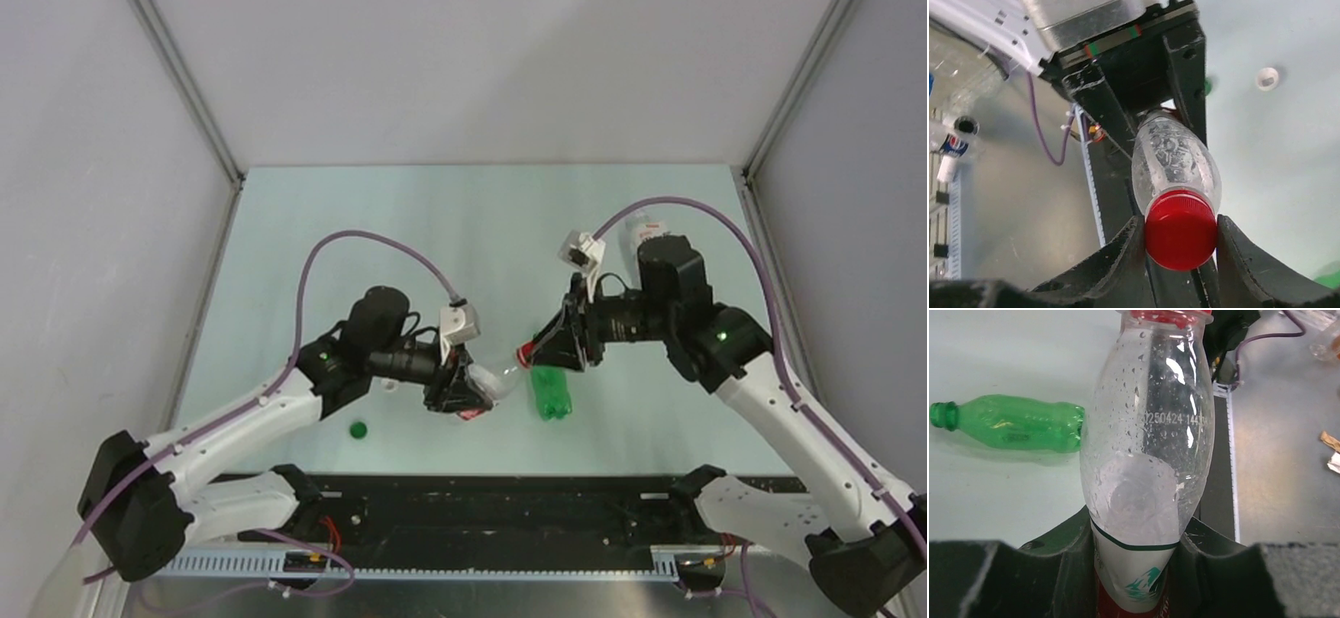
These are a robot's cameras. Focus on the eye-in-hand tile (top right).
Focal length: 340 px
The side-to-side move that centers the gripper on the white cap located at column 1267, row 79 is 0.114 m to the right.
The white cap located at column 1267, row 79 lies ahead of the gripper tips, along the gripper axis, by 0.316 m.
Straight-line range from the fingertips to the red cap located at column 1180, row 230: 0.009 m.
